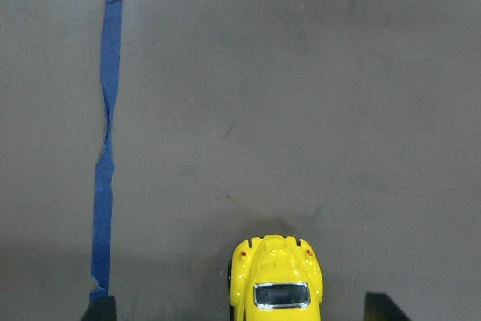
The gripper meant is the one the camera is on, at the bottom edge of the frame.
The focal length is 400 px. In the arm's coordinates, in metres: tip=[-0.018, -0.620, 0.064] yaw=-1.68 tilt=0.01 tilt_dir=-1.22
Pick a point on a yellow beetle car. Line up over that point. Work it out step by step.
Yellow beetle car: at (274, 278)
Spot straight below the gripper: (231, 269)
Offset right in the picture ≈ 0.020 m
Offset up in the picture ≈ -0.002 m
Picture right, in the arm's axes = (cos(yaw), sin(yaw)) = (cos(-1.68), sin(-1.68)) = (-0.109, -0.994)
Picture up, in the arm's axes = (-sin(yaw), cos(yaw)) = (0.994, -0.109)
Move = offset right * picture right + offset up * picture up = 0.020 * (-0.109, -0.994) + (-0.002) * (0.994, -0.109) = (-0.004, -0.020) m
New position = tip + move = (-0.018, -0.620) + (-0.004, -0.020) = (-0.022, -0.640) m
Length of the move = sqrt((-0.004)^2 + (-0.020)^2) = 0.02040 m
Lined up to begin with (within 0.02 m)? 0.02040 >= 0.02, so no
